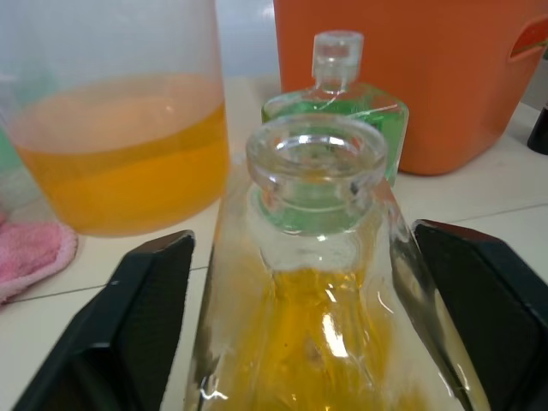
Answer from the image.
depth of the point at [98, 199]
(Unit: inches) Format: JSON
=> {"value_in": 8.8}
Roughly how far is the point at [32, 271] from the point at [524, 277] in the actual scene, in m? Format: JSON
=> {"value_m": 0.258}
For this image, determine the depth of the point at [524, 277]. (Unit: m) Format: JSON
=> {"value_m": 0.063}
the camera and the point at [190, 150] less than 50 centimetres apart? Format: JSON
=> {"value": true}
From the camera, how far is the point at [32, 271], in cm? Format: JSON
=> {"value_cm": 21.6}
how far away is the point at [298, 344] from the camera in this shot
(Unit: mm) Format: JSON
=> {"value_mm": 106}
